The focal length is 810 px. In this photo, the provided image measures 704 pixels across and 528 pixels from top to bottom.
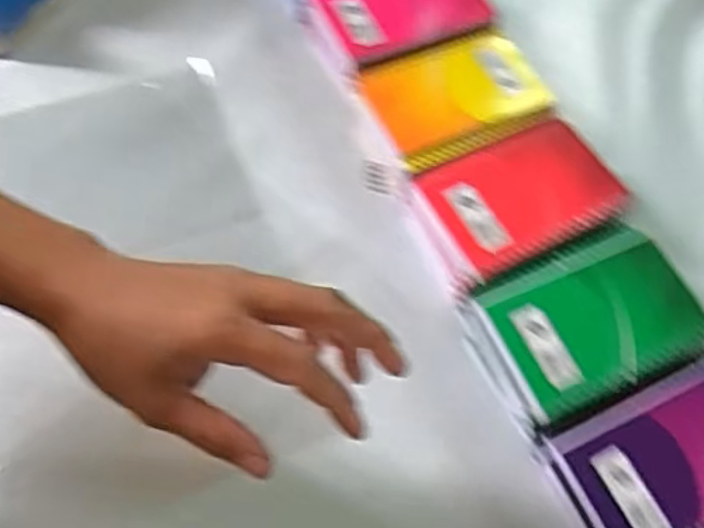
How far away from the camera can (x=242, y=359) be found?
34.2 cm

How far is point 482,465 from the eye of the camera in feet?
1.647

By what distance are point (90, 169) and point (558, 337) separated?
1.194ft

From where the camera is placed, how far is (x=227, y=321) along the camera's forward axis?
33.9 centimetres

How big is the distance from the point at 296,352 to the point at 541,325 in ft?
0.671

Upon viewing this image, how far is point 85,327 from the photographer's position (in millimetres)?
357

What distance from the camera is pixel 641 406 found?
0.480m

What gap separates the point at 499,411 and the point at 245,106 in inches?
12.28

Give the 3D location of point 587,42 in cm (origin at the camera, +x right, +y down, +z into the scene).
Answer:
(21.1, -19.7, 69.3)

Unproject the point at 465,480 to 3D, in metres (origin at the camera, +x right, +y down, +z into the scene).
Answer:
(0.071, 0.131, 0.500)

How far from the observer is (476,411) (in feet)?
1.680

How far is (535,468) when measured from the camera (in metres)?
0.495

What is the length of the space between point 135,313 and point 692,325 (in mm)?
339

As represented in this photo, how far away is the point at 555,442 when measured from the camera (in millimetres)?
472

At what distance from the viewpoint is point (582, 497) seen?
0.461 m

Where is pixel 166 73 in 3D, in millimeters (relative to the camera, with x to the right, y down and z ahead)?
(-144, -151, 644)
